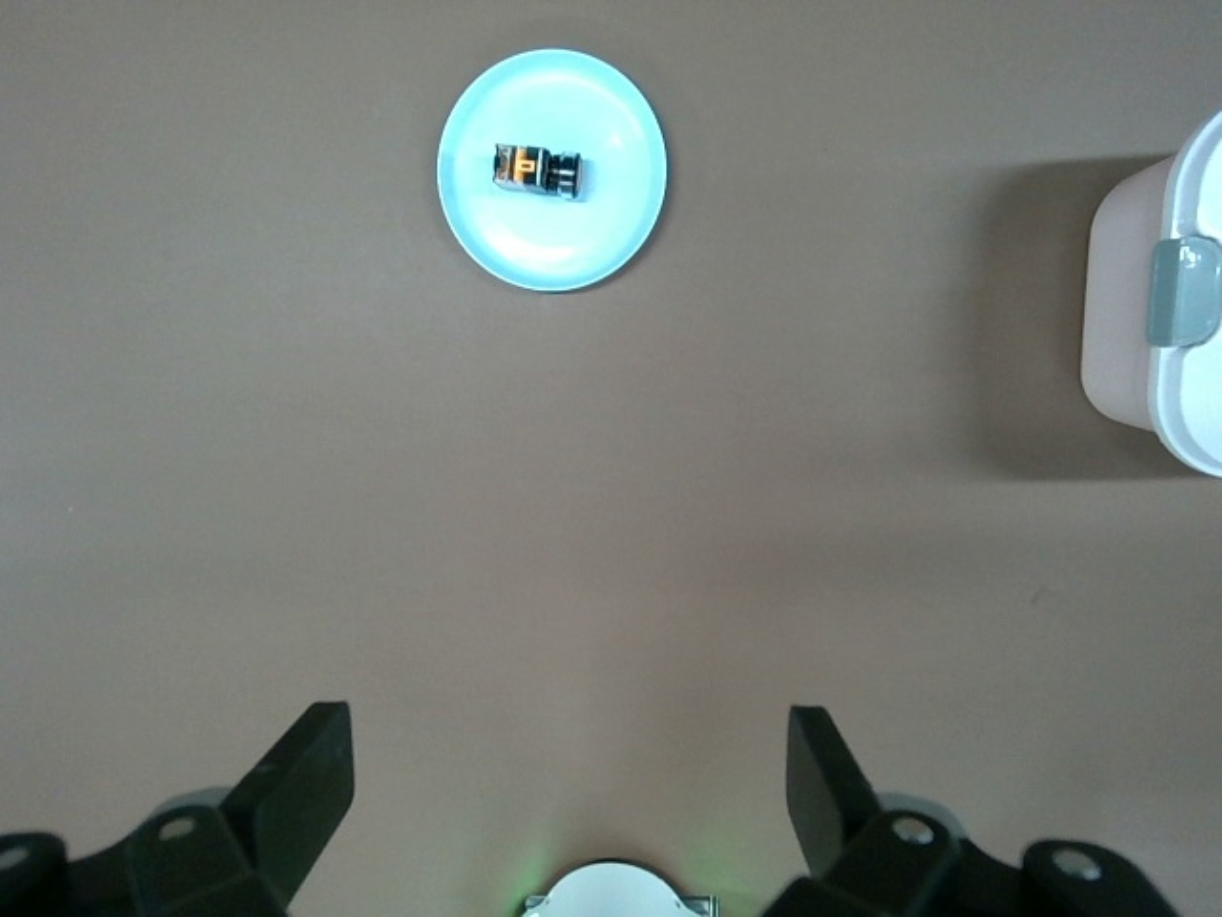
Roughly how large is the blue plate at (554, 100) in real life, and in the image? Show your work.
Physical size ≈ 18.5 cm
Edge pixels: (551, 50), (551, 291)
Apparent size = 291 - 50 = 241 px
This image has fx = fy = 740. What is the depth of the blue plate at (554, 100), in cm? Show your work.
Depth = focal length × physical size / apparent size = 740 × 18.5 / 241 = 56.8 cm
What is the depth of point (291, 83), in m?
0.61
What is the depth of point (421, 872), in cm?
72.8
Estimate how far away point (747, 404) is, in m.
0.63
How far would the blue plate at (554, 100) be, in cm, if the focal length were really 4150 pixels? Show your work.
Depth = focal length × physical size / apparent size = 4150 × 18.5 / 241 = 318.6 cm
